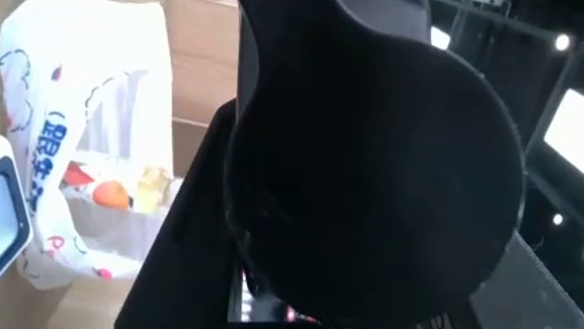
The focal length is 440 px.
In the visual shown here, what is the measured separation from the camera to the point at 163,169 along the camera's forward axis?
580mm

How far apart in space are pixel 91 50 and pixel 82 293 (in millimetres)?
450

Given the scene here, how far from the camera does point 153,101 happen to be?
558mm

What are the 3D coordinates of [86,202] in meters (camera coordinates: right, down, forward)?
(-0.241, 0.044, 0.508)

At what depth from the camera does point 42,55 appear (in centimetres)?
38.9

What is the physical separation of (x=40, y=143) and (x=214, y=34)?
1.909 ft

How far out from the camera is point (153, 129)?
570 mm

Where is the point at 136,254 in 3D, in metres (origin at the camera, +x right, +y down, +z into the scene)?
(-0.202, 0.116, 0.567)

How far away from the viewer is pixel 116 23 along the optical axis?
43.8 cm

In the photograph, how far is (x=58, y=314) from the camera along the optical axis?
2.148 ft

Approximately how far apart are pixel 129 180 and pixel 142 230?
0.326 feet

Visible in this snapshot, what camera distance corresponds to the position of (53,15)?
1.301ft

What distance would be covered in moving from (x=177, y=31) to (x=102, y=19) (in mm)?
504

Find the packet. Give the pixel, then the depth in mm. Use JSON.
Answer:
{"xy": [112, 194], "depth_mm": 501}

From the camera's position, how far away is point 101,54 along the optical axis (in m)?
0.416
